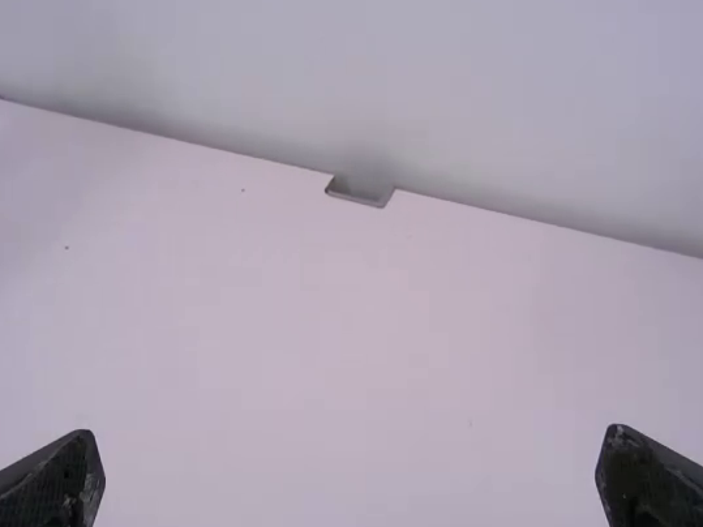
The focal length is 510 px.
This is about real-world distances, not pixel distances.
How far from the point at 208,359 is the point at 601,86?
359 millimetres

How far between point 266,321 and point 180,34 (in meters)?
0.309

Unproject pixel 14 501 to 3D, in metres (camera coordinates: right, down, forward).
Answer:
(-0.048, 0.034, 0.071)

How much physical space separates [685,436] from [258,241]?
35.4 cm

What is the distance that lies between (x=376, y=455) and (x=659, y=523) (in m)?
0.263

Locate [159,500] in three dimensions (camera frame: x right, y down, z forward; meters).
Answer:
(-0.121, 0.149, 0.317)

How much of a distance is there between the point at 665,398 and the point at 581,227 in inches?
7.23

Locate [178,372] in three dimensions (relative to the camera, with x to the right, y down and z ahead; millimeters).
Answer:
(-129, 81, 378)

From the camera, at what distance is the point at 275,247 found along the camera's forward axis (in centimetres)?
45.9

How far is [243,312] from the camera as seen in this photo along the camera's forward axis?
16.21 inches

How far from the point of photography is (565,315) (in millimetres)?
391

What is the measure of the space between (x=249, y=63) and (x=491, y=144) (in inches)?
9.55

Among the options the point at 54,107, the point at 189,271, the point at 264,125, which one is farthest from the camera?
the point at 54,107

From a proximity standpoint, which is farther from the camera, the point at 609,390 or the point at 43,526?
the point at 609,390

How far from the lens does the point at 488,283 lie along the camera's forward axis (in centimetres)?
41.6

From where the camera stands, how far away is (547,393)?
1.144 ft

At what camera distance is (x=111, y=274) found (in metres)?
0.449

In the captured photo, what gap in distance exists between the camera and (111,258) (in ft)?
1.518

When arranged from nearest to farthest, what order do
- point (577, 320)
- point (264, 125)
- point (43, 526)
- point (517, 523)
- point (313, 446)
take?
point (43, 526) < point (517, 523) < point (313, 446) < point (577, 320) < point (264, 125)

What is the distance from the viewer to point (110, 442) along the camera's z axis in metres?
0.344

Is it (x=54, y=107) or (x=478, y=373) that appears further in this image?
(x=54, y=107)

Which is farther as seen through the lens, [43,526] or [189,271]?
[189,271]

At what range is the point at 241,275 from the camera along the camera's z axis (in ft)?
1.438
